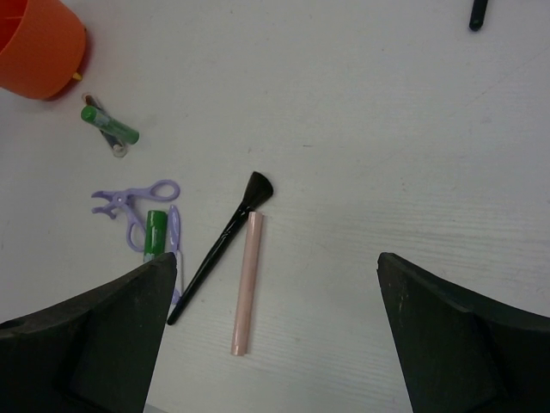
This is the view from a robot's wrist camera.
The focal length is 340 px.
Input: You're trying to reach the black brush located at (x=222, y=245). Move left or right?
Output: left
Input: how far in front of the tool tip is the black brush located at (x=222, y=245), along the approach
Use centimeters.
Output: 11.0 cm
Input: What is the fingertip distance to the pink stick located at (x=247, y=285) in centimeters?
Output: 16.6 cm
